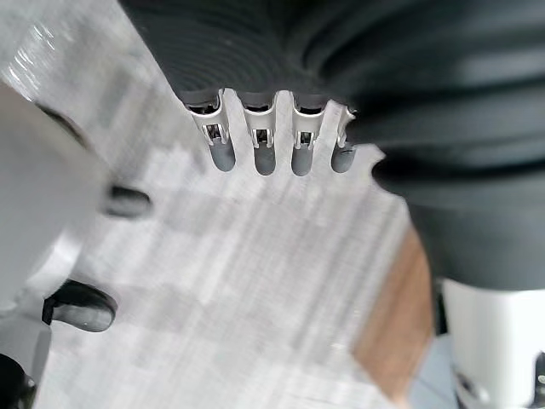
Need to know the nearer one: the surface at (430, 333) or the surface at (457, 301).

The surface at (457, 301).

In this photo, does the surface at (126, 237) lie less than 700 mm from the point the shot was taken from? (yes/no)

Yes.

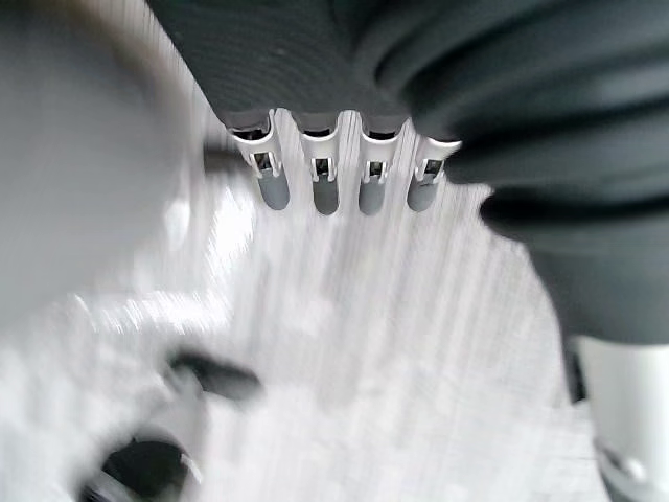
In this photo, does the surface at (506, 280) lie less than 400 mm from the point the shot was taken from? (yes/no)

No.

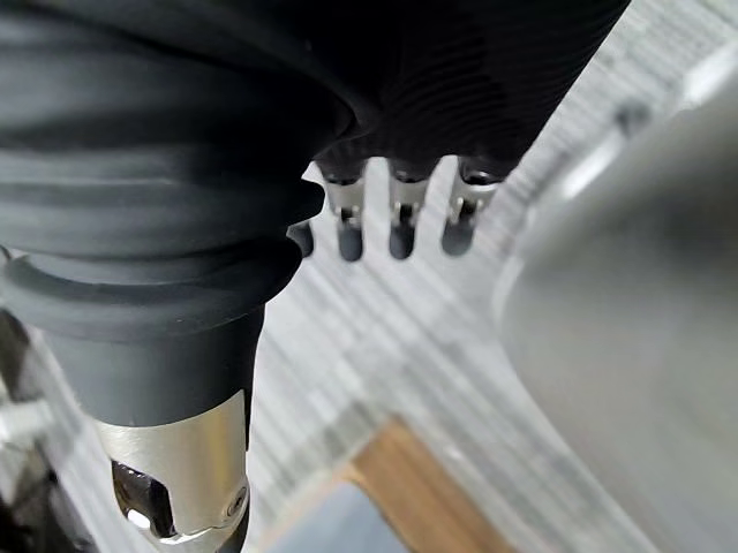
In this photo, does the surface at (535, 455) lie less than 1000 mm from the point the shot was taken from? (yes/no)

Yes.

